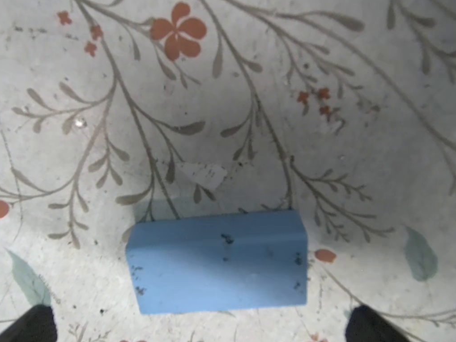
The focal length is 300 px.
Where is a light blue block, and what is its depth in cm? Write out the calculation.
Location: (217, 262)
Endpoints: (128, 268), (307, 257)
Size in the image = √((307 − 128)² + (268 − 257)²) = 179 px
Real size ≈ 6.0 cm
Depth = focal length × real size ÷ size in the image = 300 × 6.0 ÷ 179 = 10.1 cm
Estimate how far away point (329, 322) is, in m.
0.13
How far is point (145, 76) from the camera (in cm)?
9.4
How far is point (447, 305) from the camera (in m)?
0.12
